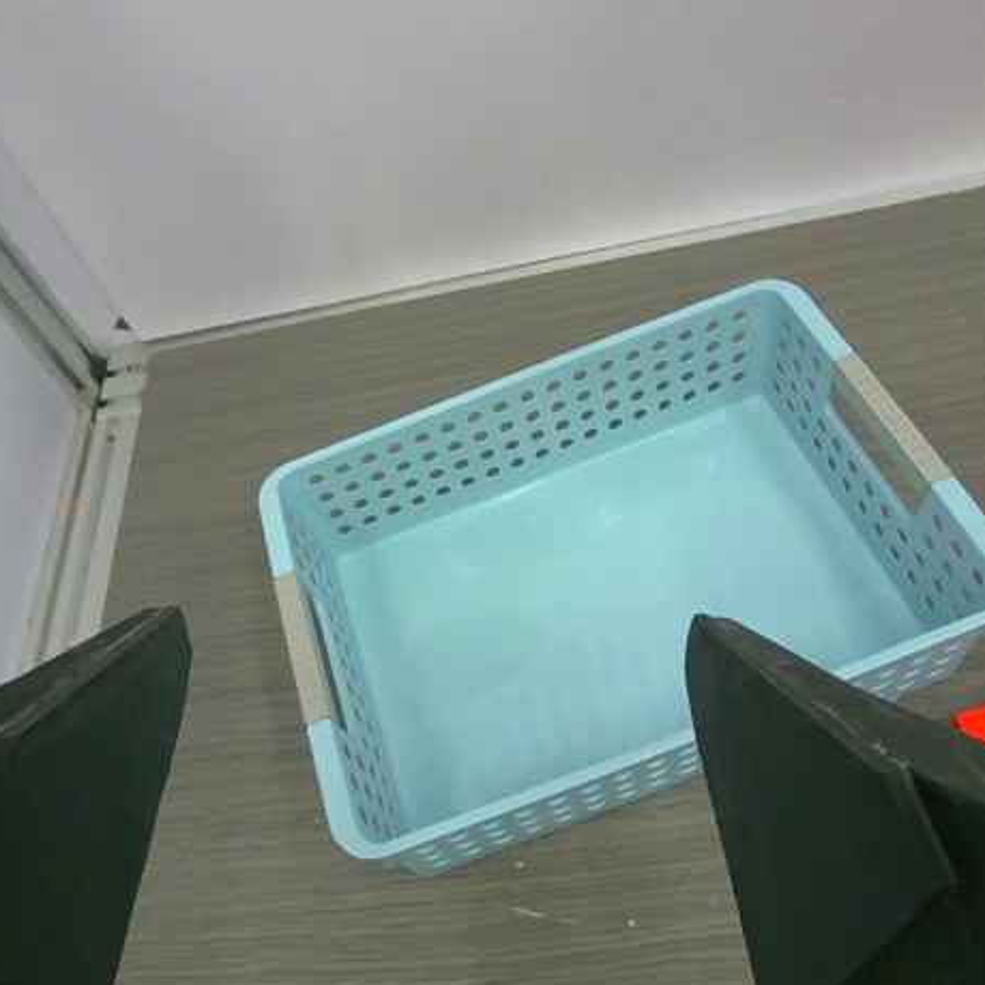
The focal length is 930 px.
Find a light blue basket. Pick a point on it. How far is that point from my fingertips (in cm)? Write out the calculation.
Where the fingertips would meet: at (430, 632), depth: about 14.9 cm
Light blue basket: at (642, 488), depth: about 51.9 cm
Forward = object depth - fingertip depth = 51.9 - 14.9 = 37.0 cm
Right of the fingertips: about 11.1 cm
Down from the fingertips: about -3.5 cm
Straight-line distance = sqrt(forward^2 + right^2 + down^2) = sqrt(37.0^2 + 11.1^2 + (-3.5)^2) = 38.8 cm
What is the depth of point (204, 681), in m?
0.521
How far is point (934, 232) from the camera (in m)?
0.578
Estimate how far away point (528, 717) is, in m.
0.462
